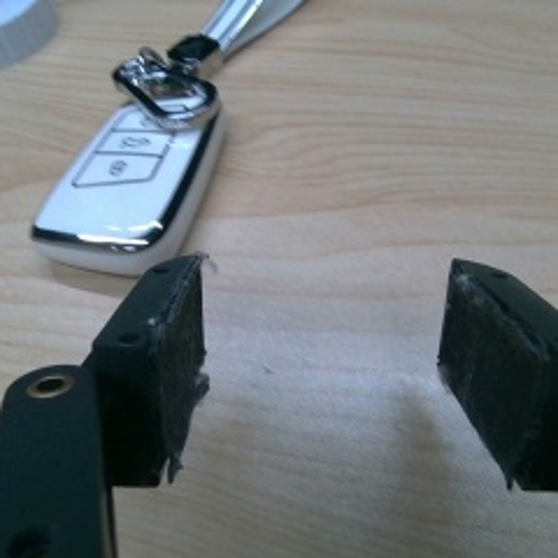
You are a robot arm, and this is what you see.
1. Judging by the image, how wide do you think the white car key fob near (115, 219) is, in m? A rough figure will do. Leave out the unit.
0.04
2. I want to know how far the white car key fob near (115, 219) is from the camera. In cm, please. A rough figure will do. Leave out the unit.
13
